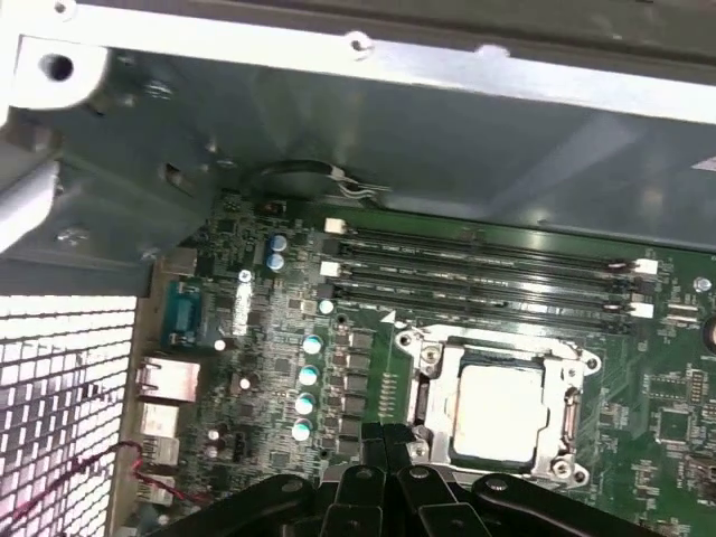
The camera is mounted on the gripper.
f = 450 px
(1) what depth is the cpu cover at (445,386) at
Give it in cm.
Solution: roughly 21.2 cm
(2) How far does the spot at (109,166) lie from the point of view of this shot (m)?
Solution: roughly 0.105 m
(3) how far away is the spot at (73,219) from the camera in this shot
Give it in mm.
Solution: roughly 105 mm
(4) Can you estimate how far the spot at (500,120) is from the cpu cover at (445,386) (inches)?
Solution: roughly 5.3 in
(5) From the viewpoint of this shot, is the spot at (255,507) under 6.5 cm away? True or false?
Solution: false
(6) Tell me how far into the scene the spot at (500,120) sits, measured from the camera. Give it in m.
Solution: roughly 0.117 m
